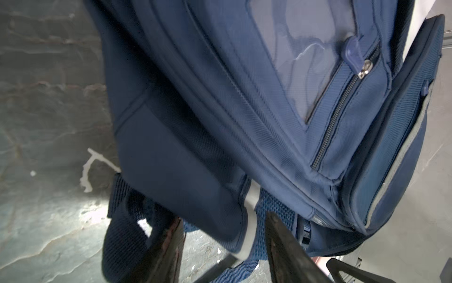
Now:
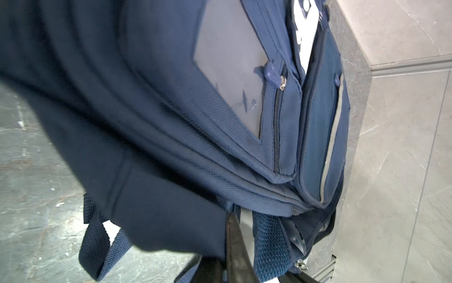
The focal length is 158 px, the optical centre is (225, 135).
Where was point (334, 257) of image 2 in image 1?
[360, 260]
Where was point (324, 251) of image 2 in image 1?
[351, 257]
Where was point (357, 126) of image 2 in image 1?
hidden
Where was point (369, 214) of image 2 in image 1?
[407, 217]
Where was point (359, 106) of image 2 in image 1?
hidden
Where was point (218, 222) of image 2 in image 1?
moved
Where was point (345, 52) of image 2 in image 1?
hidden
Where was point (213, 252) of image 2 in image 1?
on the gripper
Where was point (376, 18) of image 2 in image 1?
out of view
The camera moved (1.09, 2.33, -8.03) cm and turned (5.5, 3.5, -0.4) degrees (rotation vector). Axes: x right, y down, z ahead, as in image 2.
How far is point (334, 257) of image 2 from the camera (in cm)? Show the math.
Same point in image 1: (360, 260)
Lens distortion: small, but non-square pixels can throw off triangulation
Estimated depth ≈ 64.8 cm
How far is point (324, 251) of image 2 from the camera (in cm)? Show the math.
Same point in image 1: (351, 257)
Lens distortion: small, but non-square pixels can throw off triangulation
Estimated depth ≈ 57.2 cm
